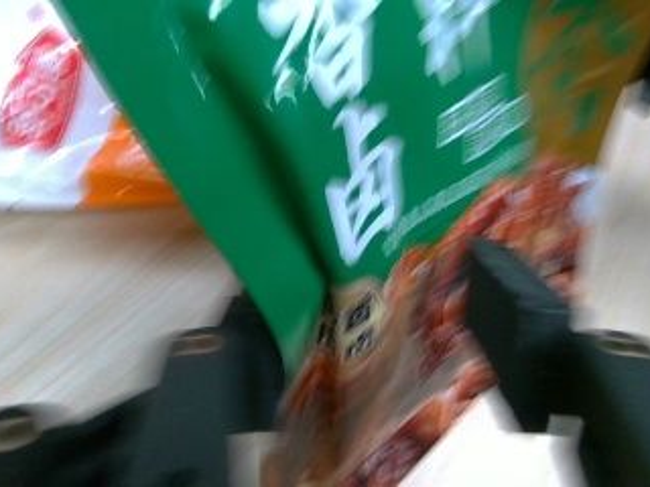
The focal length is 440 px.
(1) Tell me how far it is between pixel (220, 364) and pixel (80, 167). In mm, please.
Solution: The vector from pixel (220, 364) to pixel (80, 167) has a length of 130 millimeters.
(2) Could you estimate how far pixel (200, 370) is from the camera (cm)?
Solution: Pixel (200, 370) is at a depth of 6.4 centimeters.
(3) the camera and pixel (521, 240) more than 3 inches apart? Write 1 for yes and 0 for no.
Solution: 1
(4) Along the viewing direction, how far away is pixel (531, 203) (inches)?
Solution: In this image, the depth of pixel (531, 203) is roughly 4.4 inches.
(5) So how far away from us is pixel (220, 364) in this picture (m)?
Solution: In this image, the depth of pixel (220, 364) is roughly 0.065 meters.
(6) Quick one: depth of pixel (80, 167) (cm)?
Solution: Seen from the camera, pixel (80, 167) lies at a depth of 16.3 centimeters.
